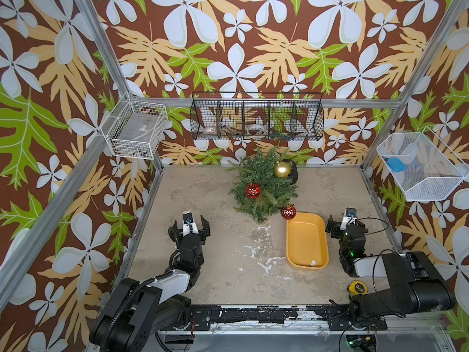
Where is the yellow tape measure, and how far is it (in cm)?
(356, 287), 80.3 cm
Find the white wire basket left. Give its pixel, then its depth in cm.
(134, 129), 87.0 cm
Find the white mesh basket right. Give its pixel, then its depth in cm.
(433, 170), 79.1 cm
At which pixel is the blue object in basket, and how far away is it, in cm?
(396, 164), 87.1 cm
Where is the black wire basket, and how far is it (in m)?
(299, 116), 0.991 m
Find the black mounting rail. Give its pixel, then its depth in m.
(330, 316), 0.756 m
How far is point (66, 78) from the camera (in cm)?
63.6
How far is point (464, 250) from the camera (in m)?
0.671
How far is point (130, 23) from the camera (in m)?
0.739
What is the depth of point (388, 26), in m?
0.745
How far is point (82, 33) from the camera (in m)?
0.703
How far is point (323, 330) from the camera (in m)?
0.734
